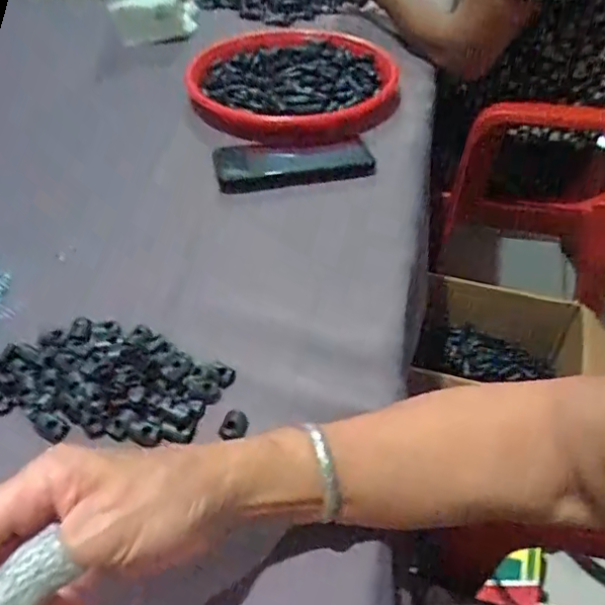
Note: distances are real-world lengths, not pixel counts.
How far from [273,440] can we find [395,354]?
16.5 centimetres

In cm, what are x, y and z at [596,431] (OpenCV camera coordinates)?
(15.8, 6.9, 31.5)

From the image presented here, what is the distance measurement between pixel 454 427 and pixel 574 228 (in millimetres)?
809

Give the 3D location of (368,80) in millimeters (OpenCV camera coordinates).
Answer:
(80, -267, 704)

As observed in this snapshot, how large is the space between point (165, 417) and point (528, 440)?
0.227 m

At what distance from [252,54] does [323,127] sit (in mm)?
179

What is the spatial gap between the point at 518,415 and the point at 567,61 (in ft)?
2.017

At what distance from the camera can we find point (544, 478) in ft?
1.071

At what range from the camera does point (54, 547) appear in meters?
0.236

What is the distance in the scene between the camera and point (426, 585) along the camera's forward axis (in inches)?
17.41

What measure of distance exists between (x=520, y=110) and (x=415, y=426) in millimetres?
584

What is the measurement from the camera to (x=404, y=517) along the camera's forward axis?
32.7cm

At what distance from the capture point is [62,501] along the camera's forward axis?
25.6 centimetres

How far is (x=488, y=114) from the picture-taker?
783mm

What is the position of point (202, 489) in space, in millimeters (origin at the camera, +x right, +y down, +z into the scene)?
(-47, 88, 276)

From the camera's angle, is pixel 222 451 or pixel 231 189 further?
pixel 231 189

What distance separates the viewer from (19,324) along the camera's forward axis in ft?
1.498

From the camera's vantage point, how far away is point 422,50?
0.785 m

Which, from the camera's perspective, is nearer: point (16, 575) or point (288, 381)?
point (16, 575)

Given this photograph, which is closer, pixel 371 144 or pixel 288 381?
pixel 288 381

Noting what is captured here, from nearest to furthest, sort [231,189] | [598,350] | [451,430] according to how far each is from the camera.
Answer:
[451,430] → [231,189] → [598,350]

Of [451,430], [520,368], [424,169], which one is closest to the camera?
[451,430]

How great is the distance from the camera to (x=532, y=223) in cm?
102.0
